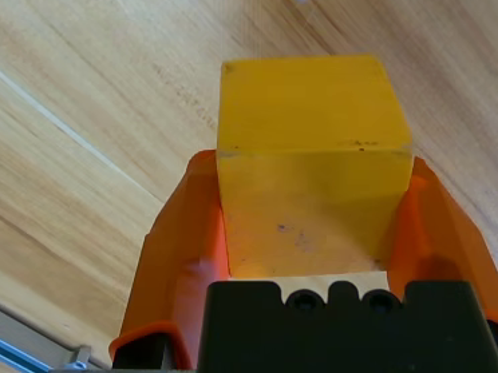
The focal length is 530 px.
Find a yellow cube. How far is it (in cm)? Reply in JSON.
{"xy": [315, 137], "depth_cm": 11.3}
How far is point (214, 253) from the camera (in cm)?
11.0
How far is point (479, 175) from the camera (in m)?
0.211
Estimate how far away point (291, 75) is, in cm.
12.9
